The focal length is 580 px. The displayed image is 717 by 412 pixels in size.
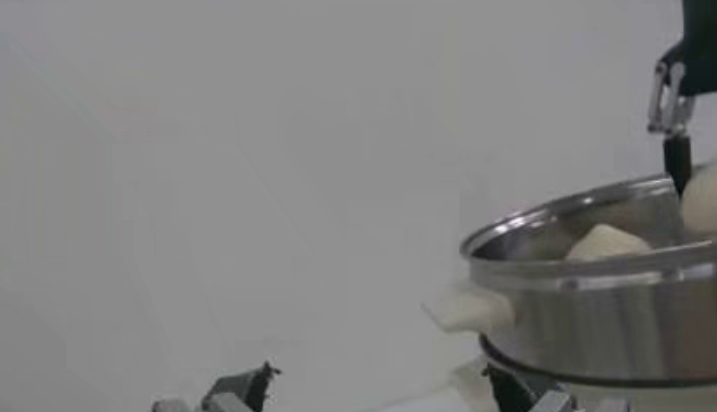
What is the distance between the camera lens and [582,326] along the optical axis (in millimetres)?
307

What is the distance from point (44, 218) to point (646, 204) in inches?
23.58

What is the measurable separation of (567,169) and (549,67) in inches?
5.10

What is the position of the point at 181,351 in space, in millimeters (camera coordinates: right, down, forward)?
(-204, 167, 649)

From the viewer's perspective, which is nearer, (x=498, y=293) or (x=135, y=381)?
(x=498, y=293)

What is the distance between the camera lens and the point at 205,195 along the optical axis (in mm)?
651

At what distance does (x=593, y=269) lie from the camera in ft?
0.987

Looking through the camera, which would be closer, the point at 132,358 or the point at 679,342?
the point at 679,342

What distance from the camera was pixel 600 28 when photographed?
762mm

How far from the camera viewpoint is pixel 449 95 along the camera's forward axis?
708 millimetres

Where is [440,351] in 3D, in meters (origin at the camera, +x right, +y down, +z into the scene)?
(0.102, 0.181, 0.710)

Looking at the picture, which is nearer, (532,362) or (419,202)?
(532,362)

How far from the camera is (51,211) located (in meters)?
0.619

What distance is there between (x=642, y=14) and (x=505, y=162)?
0.891 ft

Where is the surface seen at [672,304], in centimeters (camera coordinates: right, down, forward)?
(15.2, 4.8, 27.9)

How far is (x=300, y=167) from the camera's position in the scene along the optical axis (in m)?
0.672

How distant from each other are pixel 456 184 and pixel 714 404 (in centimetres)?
45.6

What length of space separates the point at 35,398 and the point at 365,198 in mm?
435

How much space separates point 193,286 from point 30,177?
0.681 ft

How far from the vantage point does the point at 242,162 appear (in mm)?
659

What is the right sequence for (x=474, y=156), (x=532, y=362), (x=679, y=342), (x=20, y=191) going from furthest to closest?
(x=474, y=156)
(x=20, y=191)
(x=532, y=362)
(x=679, y=342)

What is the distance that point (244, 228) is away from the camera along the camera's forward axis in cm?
66.0

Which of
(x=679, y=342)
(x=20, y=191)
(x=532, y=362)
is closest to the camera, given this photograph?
(x=679, y=342)
